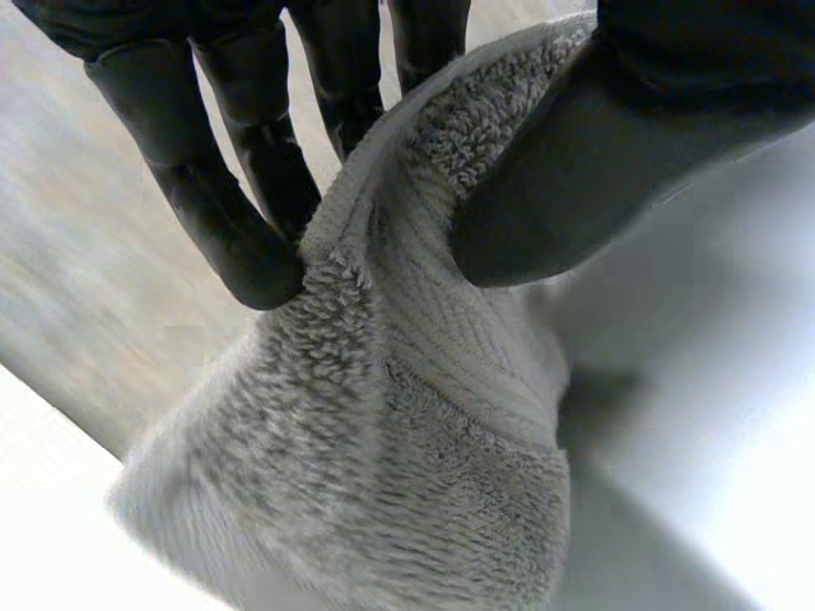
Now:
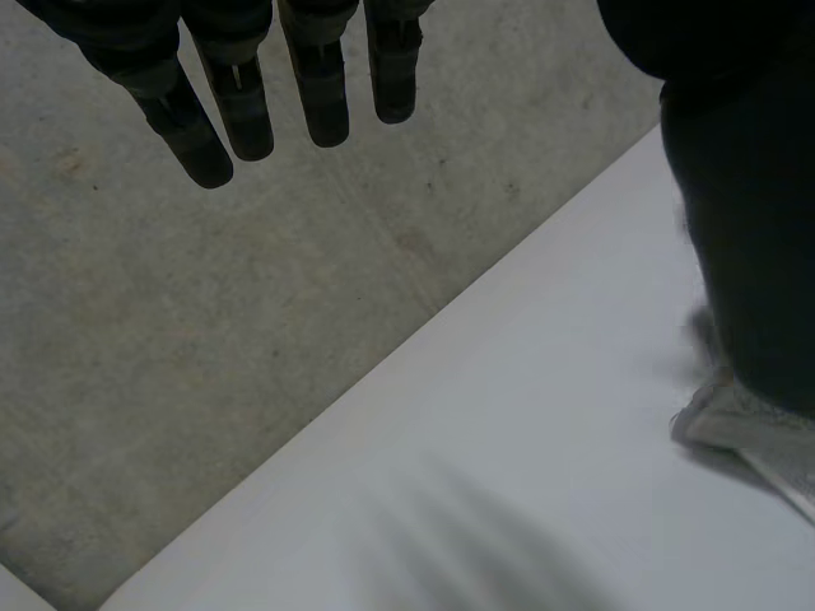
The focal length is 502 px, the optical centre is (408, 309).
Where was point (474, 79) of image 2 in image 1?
out of view
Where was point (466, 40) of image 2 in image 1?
out of view
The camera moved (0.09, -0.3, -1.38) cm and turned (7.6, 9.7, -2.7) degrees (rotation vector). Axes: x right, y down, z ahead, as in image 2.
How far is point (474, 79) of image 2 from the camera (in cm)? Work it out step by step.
Same point in image 1: out of view, so can't triangulate
Depth ≈ 72.2 cm
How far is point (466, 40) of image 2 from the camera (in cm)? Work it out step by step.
Same point in image 1: out of view, so can't triangulate
Depth ≈ 71.4 cm
